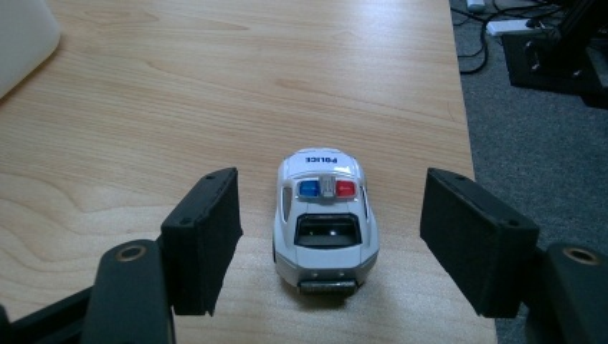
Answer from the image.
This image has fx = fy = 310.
Give me the range from the camera to the small white toy police car at (326, 218). No need to be exact. 11 centimetres
What's nearer the camera in this picture, the spot at pixel (537, 68) or the spot at pixel (494, 174)? the spot at pixel (494, 174)
The spot at pixel (598, 221) further away than the spot at pixel (19, 280)? Reply YES or NO. YES
Which is nearest the camera out of the spot at pixel (264, 317) and the spot at pixel (225, 53)? the spot at pixel (264, 317)
What's the depth to the spot at pixel (207, 92)? No need to be exact. 19 centimetres
Q: distance between the spot at pixel (537, 68) and the small white toy police car at (326, 218)? No need to be exact. 135 centimetres
Compute the norm of the vector from the spot at pixel (494, 174) to the spot at pixel (225, 53). No need to be exact. 93 centimetres
